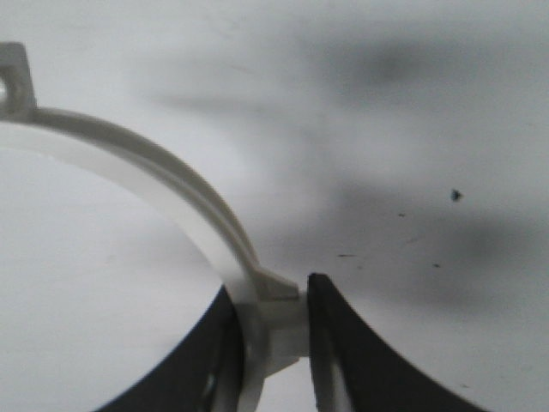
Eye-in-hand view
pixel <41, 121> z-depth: 86 mm
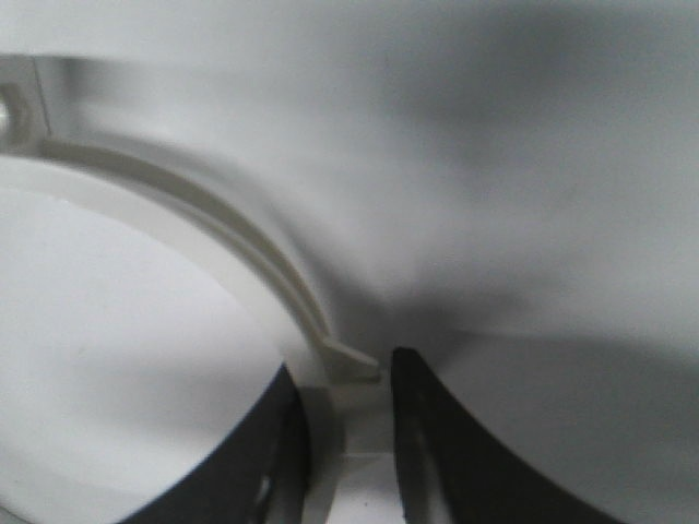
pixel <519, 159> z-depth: 111 mm
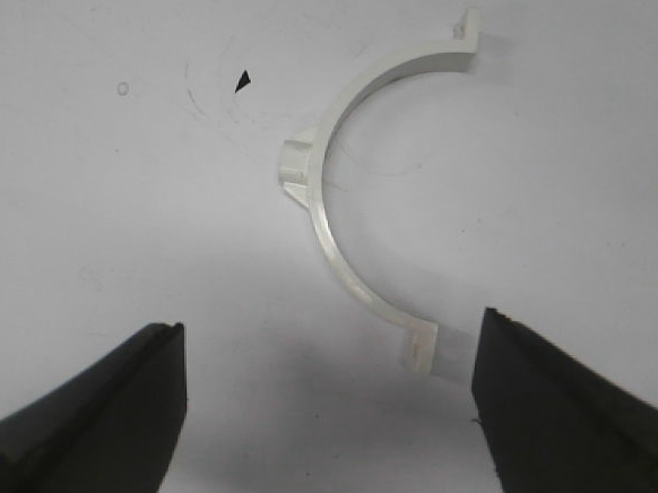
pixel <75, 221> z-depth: 236 mm
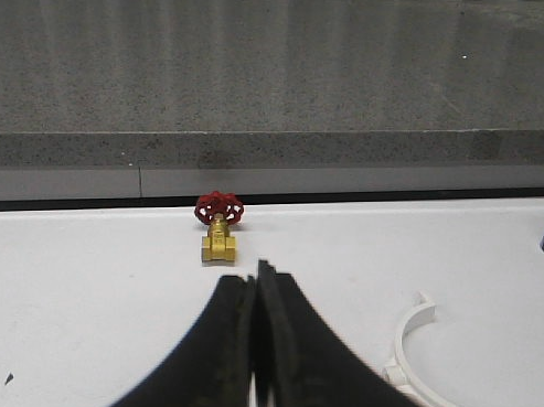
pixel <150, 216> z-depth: 593 mm
